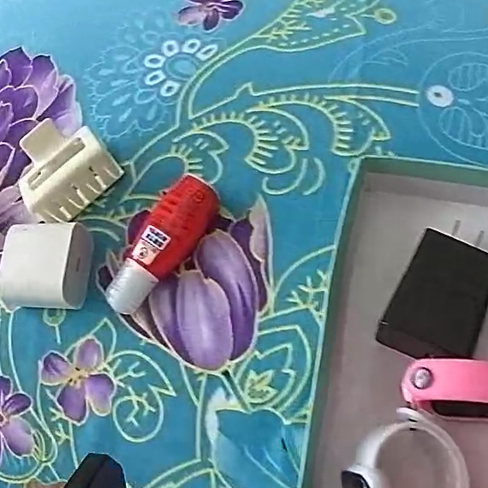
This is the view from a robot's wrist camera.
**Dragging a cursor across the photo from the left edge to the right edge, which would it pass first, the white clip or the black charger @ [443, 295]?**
the white clip

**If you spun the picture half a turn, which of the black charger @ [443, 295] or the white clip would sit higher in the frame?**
the black charger

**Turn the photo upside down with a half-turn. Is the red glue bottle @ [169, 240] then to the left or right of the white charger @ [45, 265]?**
left

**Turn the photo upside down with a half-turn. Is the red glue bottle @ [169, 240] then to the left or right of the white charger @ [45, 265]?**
left

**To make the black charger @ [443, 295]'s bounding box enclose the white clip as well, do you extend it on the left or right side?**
left

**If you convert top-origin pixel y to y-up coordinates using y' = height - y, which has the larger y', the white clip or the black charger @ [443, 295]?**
the white clip

